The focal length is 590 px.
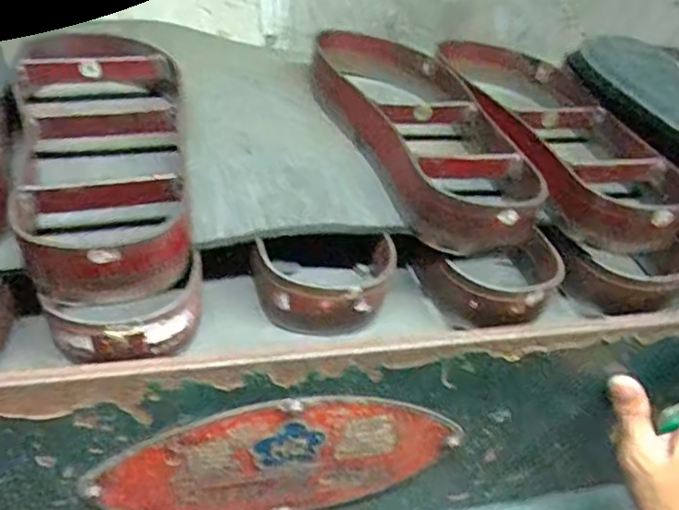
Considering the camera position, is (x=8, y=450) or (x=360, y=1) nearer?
(x=8, y=450)

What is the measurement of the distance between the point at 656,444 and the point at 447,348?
0.603 feet

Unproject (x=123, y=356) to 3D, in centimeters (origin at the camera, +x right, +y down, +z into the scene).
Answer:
(-11.5, 5.4, 31.1)

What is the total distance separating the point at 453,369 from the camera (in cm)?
36.0

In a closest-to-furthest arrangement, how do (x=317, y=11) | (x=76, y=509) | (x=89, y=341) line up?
(x=89, y=341) → (x=76, y=509) → (x=317, y=11)

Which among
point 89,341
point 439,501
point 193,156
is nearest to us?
point 89,341

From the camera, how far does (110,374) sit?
299 mm

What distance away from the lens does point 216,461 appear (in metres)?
0.357

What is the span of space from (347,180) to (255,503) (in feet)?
0.750

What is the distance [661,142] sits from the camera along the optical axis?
0.433 meters

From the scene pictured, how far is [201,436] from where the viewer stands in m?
0.337

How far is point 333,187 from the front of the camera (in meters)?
0.400

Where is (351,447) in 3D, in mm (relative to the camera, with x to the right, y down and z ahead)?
(8, 127, 385)

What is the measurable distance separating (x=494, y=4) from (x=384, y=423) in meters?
1.384

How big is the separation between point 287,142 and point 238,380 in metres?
0.193

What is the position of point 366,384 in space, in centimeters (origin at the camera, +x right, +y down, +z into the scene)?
(1.6, 7.7, 34.7)

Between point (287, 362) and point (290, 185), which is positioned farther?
point (290, 185)

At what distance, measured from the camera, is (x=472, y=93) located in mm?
473

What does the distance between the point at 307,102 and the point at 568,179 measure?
8.67 inches

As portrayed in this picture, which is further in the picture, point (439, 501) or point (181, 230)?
point (439, 501)

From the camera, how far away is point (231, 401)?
12.92 inches

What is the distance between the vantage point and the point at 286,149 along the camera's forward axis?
42.6 centimetres

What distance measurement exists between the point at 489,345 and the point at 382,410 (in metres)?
0.078
